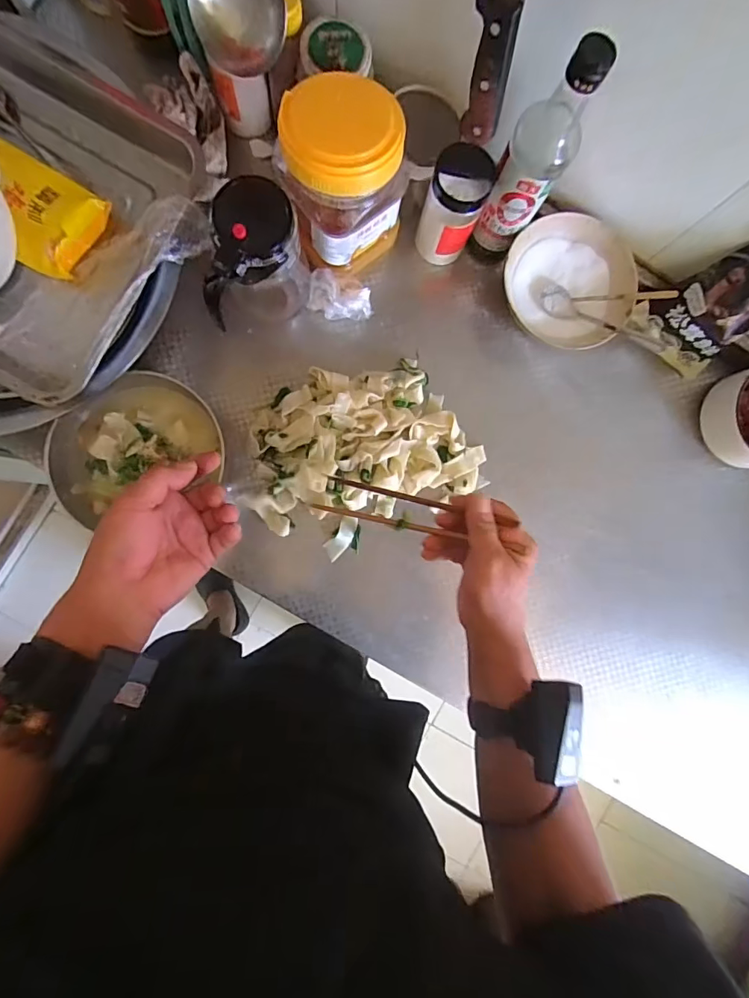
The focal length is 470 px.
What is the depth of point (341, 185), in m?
0.438
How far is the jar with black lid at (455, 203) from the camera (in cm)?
52.8
